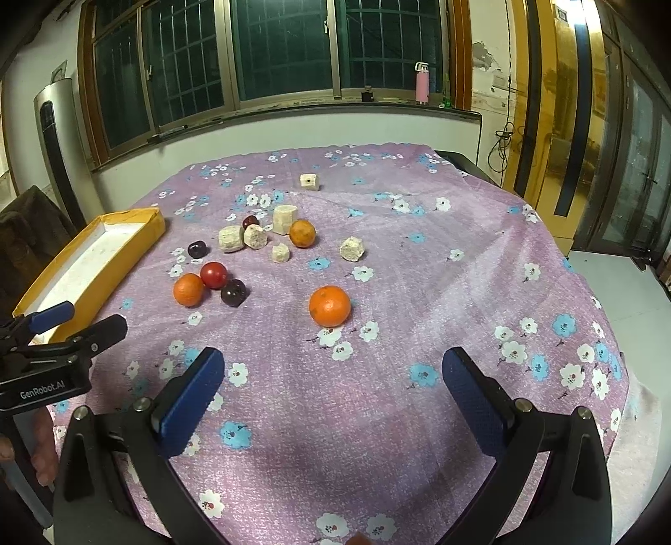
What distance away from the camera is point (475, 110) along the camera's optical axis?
98.1 centimetres

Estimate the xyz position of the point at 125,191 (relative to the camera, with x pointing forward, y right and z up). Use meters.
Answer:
(1.394, -1.557, 0.637)

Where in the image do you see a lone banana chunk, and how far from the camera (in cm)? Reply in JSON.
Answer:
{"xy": [309, 181], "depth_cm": 41.0}

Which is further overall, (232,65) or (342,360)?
(232,65)

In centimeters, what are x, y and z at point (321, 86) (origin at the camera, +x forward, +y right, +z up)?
(111.4, -5.7, 102.5)

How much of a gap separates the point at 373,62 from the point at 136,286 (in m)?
1.519

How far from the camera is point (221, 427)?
0.144 meters

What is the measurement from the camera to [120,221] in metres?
0.384

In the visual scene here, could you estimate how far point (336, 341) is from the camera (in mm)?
201

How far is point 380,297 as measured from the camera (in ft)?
0.764

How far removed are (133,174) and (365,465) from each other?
2035mm

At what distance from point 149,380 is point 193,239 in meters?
0.227

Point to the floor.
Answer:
[620, 285]

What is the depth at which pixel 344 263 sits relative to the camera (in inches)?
10.87

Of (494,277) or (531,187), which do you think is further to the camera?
(531,187)

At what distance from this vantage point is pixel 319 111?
3.630ft

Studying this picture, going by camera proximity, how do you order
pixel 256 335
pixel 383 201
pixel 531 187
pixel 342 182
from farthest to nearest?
pixel 531 187, pixel 342 182, pixel 383 201, pixel 256 335

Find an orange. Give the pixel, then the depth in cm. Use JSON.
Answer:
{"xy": [330, 305], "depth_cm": 20.0}

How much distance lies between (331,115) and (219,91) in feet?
2.512

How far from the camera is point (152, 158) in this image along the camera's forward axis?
1249 millimetres
